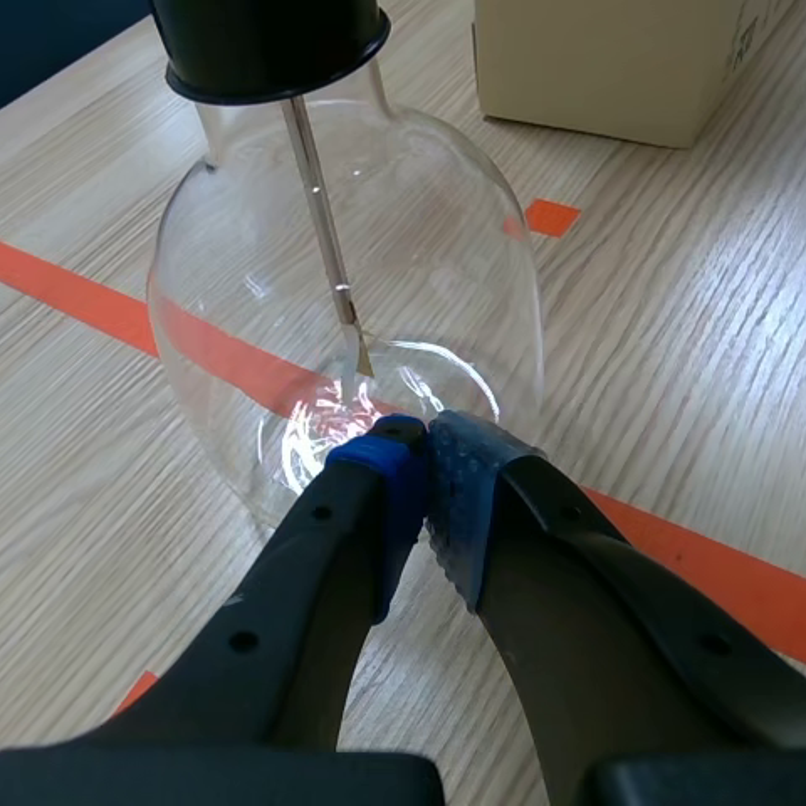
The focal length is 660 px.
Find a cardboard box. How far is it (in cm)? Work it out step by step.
Location: (640, 71)
Endpoints: (477, 73), (739, 73)
Size in pixels = 739 - 477 = 262 px
Physical size ≈ 10.7 cm
Depth = focal length · physical size / size in pixels = 660 · 10.7 / 262 = 27.0 cm
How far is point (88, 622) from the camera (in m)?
0.182
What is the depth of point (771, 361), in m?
0.190
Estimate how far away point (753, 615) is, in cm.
14.9
